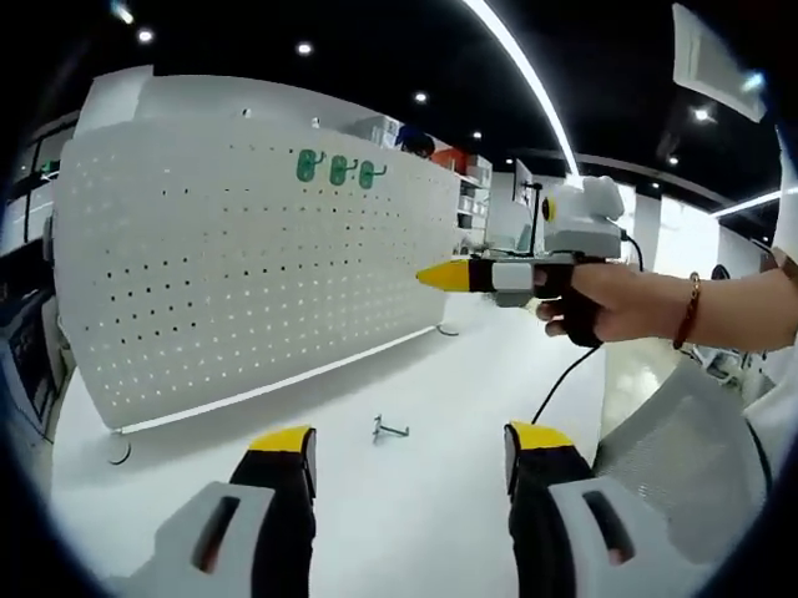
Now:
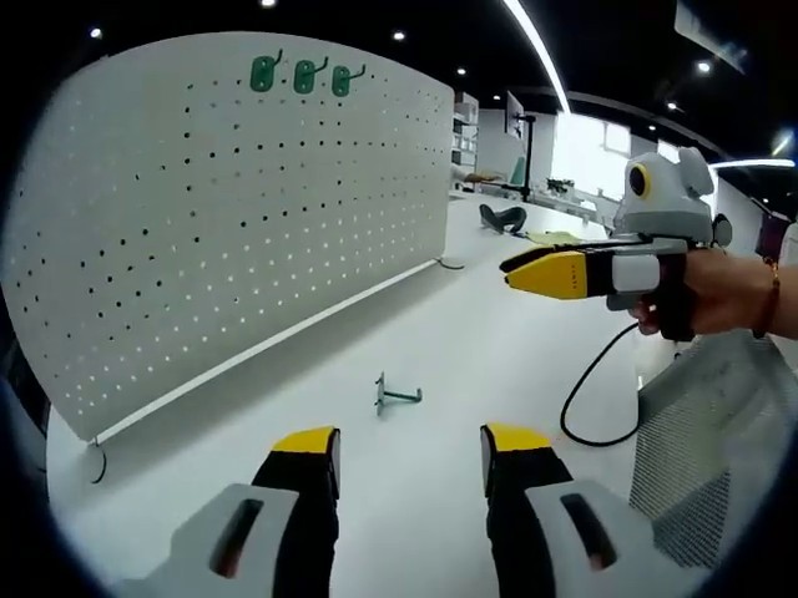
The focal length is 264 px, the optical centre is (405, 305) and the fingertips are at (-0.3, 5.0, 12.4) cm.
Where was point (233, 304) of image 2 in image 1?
[249, 334]
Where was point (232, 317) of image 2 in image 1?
[246, 345]
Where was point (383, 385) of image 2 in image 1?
[380, 421]
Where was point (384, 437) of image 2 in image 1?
[378, 463]
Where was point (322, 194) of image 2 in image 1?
[339, 265]
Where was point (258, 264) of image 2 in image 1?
[273, 305]
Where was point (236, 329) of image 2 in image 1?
[249, 355]
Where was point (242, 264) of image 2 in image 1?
[260, 304]
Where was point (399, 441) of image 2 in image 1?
[389, 463]
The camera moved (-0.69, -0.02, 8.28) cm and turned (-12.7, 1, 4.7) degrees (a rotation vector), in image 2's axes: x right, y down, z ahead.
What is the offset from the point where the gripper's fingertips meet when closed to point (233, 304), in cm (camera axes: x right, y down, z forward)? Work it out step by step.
Match in image 1: (249, 334)
Lens distortion: too large to triangulate
Depth by eye ≈ 24.2 cm
Right of the camera ≈ -18.6 cm
Down from the camera ≈ 0.0 cm
Offset = (right, down, depth) − fingertips = (-18.6, 0.0, 24.2) − (-0.3, 5.0, 12.4) = (-18.3, -5.0, 11.8) cm
Between the fingers? no
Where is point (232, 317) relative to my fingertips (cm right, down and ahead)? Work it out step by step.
Match in image 1: (246, 345)
Lens distortion: too large to triangulate
Depth by eye ≈ 24.5 cm
Right of the camera ≈ -19.0 cm
Down from the camera ≈ 1.3 cm
Offset = (right, down, depth) − fingertips = (-19.0, 1.3, 24.5) − (-0.3, 5.0, 12.4) = (-18.7, -3.7, 12.1) cm
Between the fingers? no
